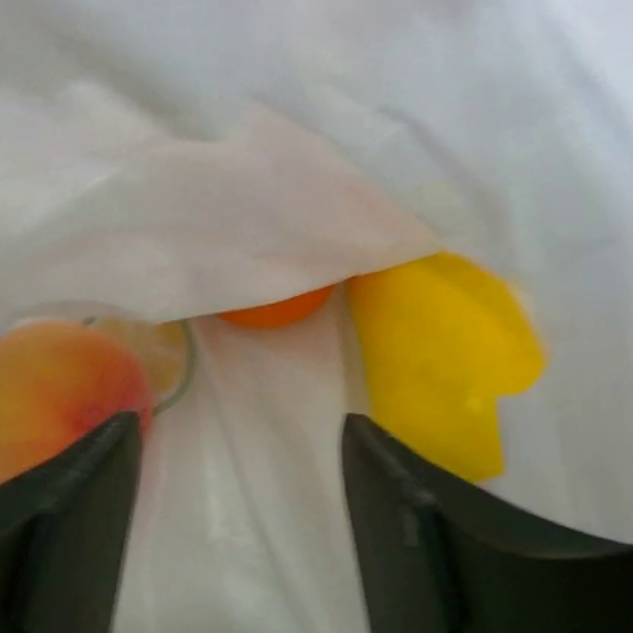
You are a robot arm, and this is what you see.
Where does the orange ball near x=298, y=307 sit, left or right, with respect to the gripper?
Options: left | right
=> right
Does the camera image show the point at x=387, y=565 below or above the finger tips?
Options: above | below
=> below
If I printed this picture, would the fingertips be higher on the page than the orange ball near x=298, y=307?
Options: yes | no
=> no
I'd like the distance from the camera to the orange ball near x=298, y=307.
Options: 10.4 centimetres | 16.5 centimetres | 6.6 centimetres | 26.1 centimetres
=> 26.1 centimetres
